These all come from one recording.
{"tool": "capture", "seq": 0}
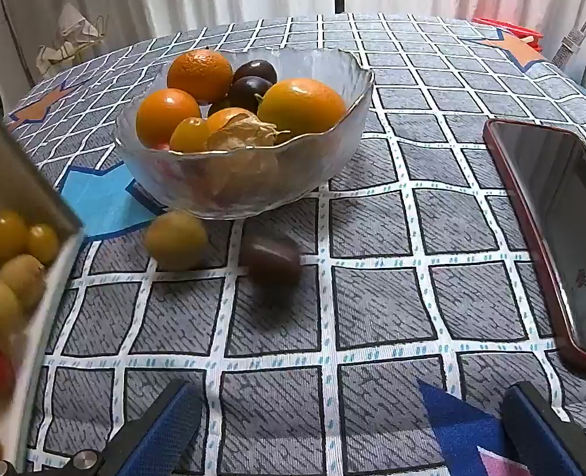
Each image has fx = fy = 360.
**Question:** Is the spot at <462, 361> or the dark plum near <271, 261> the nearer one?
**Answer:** spot at <462, 361>

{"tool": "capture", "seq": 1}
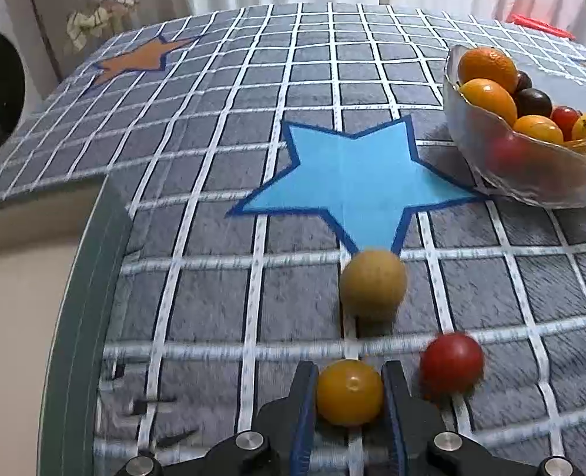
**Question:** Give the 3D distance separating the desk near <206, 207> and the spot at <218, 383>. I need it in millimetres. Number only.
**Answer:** 93

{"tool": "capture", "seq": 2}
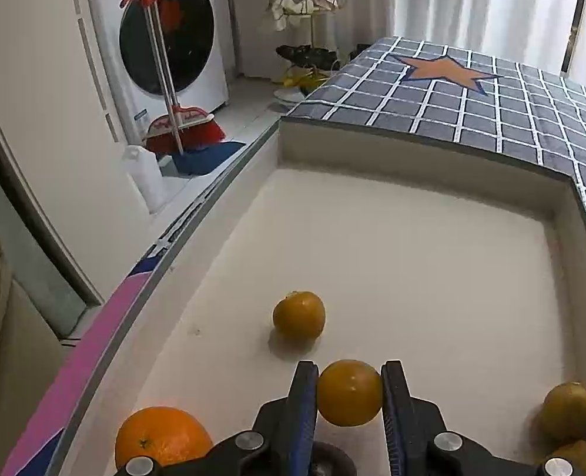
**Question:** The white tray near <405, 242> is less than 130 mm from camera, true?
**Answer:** no

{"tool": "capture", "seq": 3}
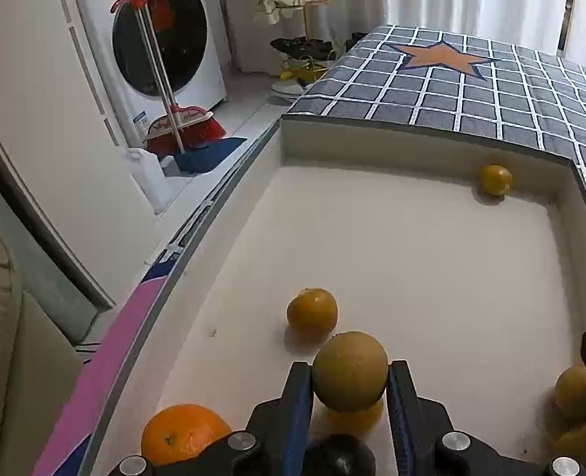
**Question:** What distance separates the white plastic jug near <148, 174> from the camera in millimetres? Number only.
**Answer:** 1072

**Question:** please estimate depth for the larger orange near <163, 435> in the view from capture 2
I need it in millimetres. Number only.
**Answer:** 104

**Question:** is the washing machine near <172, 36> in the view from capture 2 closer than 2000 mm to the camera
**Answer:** yes

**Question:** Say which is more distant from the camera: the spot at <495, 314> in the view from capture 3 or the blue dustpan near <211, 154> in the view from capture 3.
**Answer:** blue dustpan near <211, 154> in the view from capture 3

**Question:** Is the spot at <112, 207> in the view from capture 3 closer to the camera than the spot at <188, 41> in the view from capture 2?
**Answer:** yes

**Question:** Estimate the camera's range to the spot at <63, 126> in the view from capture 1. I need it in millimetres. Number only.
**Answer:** 286

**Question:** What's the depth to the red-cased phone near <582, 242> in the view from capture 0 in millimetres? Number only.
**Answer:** 126

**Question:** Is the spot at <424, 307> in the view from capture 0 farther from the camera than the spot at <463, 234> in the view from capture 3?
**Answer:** no

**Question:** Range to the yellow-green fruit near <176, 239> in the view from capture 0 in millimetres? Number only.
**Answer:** 138

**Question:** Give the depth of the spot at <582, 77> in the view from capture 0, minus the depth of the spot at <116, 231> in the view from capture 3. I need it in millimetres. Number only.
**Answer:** 319

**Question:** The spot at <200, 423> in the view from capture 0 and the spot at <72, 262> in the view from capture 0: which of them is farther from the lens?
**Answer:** spot at <72, 262> in the view from capture 0

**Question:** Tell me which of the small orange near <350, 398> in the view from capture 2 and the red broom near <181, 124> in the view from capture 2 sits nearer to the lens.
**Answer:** small orange

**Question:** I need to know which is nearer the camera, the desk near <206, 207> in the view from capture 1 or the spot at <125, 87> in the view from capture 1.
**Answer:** desk near <206, 207> in the view from capture 1

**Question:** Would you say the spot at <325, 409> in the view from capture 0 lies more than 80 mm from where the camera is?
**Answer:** yes

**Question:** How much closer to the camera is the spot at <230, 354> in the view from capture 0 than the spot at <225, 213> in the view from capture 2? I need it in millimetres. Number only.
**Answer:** 84

